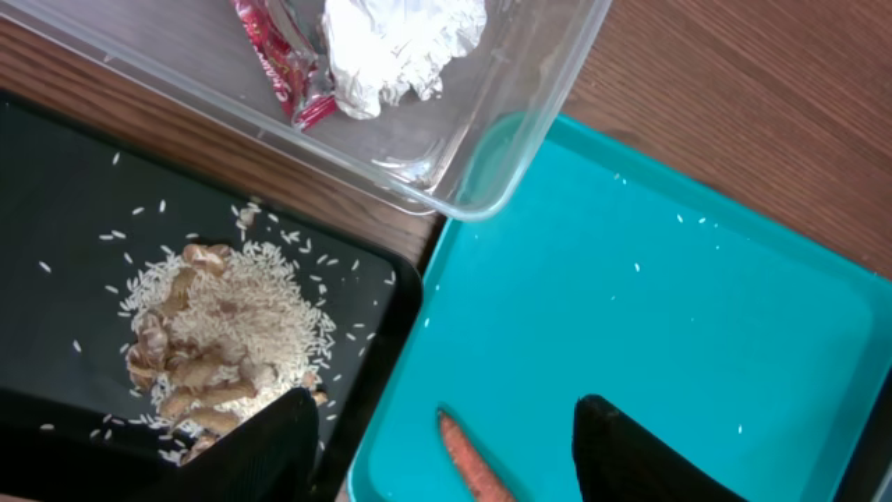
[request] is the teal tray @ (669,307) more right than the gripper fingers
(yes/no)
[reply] Yes
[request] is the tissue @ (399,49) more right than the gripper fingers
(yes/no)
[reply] No
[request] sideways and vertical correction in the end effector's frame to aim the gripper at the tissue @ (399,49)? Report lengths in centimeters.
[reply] left: 2.6, up: 6.3
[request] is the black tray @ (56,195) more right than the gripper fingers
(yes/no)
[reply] No
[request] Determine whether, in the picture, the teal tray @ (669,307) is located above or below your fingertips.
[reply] Above
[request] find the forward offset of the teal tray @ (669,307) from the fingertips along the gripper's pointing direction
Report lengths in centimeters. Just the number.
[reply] 21.8
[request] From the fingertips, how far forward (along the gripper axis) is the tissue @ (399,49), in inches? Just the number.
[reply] 7.7
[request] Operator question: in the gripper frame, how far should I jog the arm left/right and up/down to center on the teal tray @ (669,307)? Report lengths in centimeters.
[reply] right: 16.8, down: 11.5
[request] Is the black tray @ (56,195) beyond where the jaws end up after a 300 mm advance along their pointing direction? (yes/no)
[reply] No
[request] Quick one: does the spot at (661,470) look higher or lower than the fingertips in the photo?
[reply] Lower
